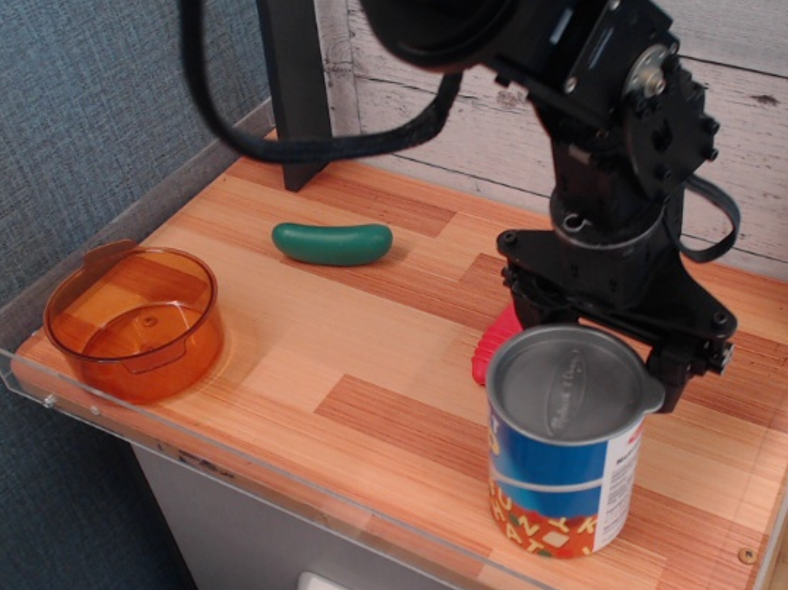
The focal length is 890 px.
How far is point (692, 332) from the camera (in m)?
0.342
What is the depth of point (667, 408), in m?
0.379
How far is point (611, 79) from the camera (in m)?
0.235
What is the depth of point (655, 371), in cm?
35.7
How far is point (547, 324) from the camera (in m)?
0.388
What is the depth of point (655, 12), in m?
0.234
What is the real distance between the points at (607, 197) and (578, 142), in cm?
2.0
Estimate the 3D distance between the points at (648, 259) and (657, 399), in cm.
7.2
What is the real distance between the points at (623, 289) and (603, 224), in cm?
3.6
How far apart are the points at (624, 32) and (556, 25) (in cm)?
2.2
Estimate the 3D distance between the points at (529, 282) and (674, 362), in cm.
6.9
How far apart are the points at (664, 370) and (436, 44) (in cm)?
19.8
